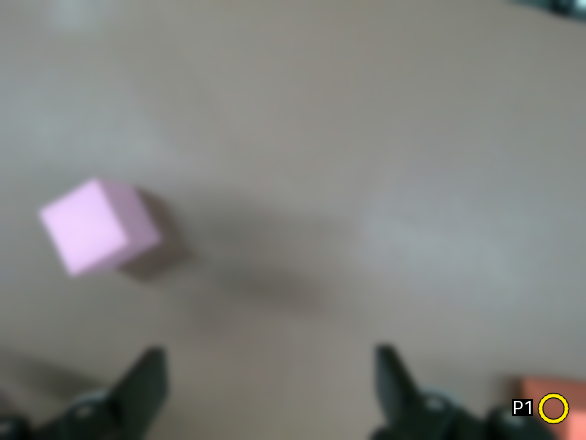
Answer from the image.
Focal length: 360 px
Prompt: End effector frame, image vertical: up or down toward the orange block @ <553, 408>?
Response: down

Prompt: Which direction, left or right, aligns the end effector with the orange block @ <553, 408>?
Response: right

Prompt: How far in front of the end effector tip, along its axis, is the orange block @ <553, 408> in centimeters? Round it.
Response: 9

